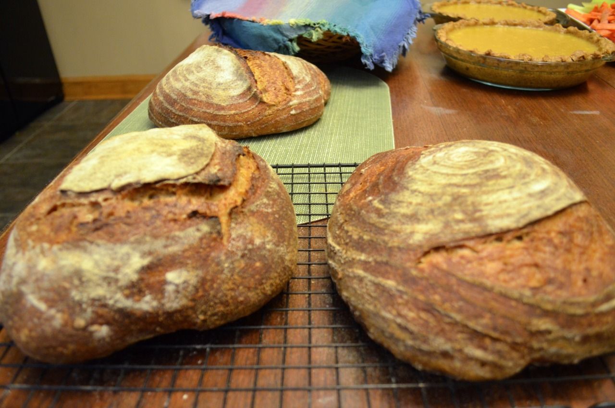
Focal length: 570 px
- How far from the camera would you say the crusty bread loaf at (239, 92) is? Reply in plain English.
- Its depth is about 68.8 centimeters.
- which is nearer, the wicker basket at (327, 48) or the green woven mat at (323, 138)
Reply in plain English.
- The nearer one is the green woven mat.
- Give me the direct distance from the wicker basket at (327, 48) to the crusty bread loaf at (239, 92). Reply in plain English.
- It comes to 22.4 centimeters.
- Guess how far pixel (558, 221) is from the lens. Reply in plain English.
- The camera is 42.8 centimeters from pixel (558, 221).
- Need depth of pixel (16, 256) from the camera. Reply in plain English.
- It's 42.8 centimeters away.
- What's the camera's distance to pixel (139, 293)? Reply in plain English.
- I'd estimate 42.6 centimeters.
